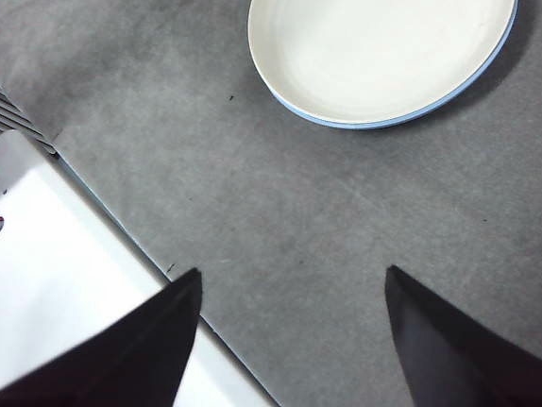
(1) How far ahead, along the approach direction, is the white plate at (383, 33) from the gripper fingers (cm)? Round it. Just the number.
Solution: 26
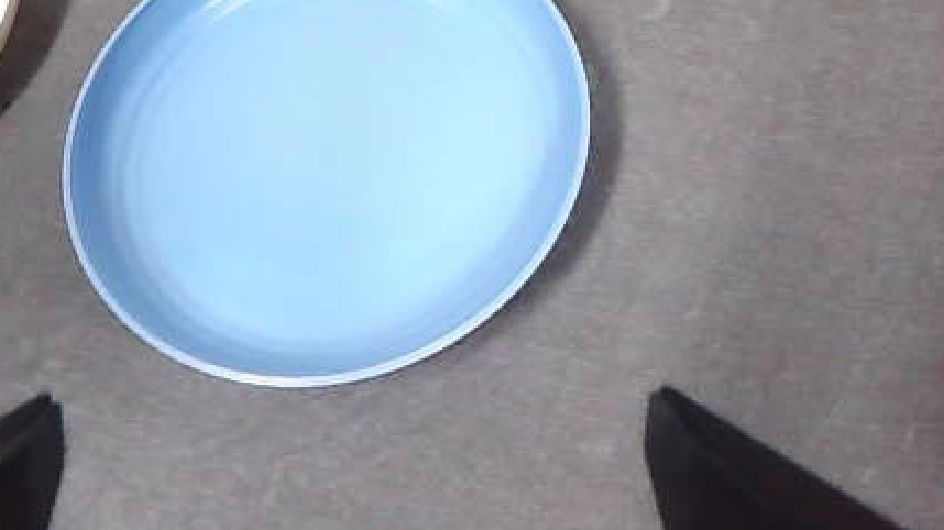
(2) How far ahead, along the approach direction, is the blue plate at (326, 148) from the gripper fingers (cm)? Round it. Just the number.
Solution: 26
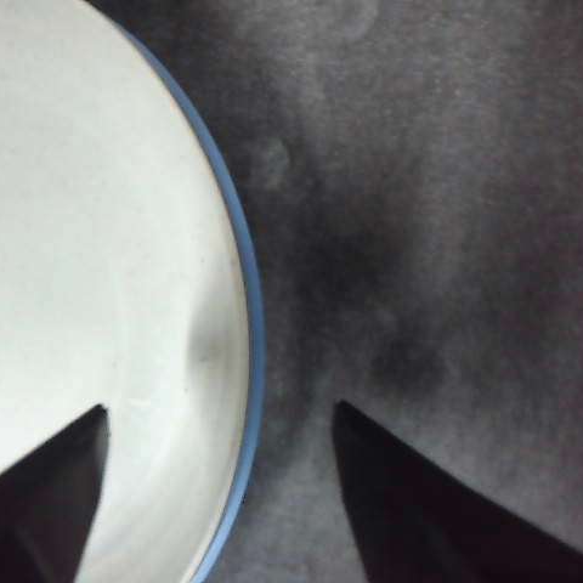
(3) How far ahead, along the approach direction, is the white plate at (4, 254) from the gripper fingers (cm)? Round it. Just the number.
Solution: 6
